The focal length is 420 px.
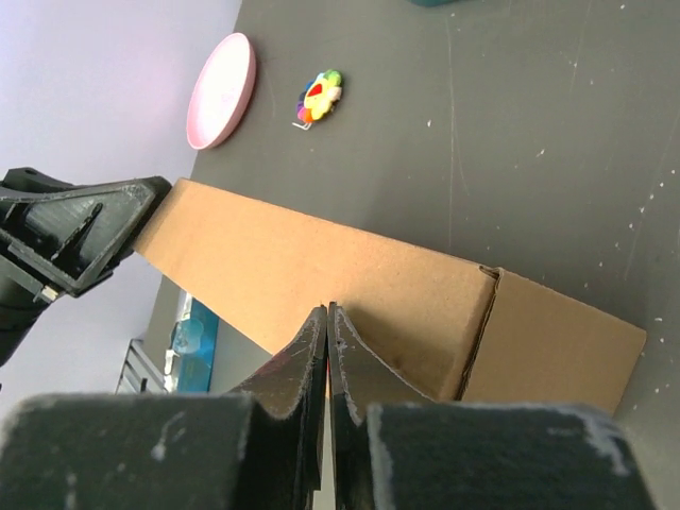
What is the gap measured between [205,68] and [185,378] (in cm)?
53.1

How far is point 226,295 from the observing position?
0.201m

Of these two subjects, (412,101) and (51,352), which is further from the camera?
(51,352)

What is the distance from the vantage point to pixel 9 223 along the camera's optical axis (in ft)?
0.870

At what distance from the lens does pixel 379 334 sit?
0.444 feet

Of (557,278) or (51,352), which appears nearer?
(557,278)

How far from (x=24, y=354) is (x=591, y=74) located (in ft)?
2.819

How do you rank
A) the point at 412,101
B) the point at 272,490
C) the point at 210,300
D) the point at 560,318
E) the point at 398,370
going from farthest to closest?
the point at 412,101 > the point at 210,300 > the point at 560,318 > the point at 398,370 > the point at 272,490

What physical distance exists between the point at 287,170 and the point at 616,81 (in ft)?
1.182

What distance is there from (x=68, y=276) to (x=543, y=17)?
393mm

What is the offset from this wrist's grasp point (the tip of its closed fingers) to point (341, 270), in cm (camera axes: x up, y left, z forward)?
(1.6, -0.4, 0.6)

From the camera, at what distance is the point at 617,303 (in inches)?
9.67

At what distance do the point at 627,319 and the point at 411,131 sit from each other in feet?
0.787

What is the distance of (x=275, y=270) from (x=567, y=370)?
130 millimetres

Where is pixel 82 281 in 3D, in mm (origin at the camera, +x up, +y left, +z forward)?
(-15, 169, 271)

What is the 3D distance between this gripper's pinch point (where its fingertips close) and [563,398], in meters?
0.110

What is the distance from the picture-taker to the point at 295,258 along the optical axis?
17.5 centimetres

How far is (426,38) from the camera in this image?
0.403 m

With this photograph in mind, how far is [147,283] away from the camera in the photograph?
78.7 centimetres

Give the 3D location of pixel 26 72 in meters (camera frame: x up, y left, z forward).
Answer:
(0.281, 0.475, 0.623)

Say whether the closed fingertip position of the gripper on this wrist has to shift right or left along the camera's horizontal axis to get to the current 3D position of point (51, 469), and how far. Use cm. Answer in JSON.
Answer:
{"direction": "left", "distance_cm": 1.7}

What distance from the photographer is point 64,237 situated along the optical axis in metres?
0.276

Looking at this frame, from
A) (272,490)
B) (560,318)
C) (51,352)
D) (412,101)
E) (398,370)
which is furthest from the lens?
(51,352)

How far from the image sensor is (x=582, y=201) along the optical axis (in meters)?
0.272

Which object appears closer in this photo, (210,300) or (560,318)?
(560,318)

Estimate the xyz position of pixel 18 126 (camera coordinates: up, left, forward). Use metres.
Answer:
(0.201, 0.491, 0.629)

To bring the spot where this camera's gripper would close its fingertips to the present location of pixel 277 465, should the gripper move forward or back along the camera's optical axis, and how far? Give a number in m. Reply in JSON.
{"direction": "back", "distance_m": 0.107}
